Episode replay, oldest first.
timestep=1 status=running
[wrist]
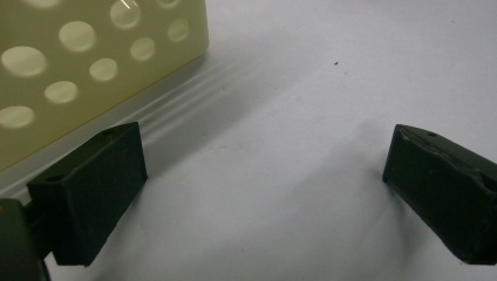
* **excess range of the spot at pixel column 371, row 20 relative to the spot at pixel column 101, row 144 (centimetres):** 6.2
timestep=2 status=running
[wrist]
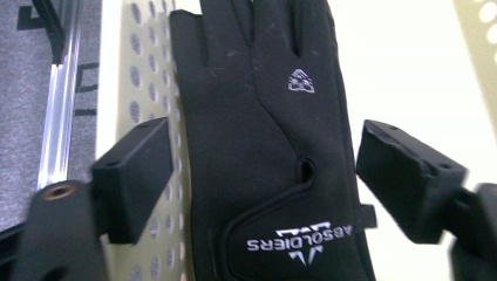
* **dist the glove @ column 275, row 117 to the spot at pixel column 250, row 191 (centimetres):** 3.9
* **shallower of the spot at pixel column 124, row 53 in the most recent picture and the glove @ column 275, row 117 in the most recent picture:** spot at pixel column 124, row 53 in the most recent picture
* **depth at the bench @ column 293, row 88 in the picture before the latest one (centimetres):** 11.3
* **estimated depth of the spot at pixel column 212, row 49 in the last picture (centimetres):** 13.8
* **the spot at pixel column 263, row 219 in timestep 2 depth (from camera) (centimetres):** 11.6
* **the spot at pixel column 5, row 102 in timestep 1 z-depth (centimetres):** 7.6
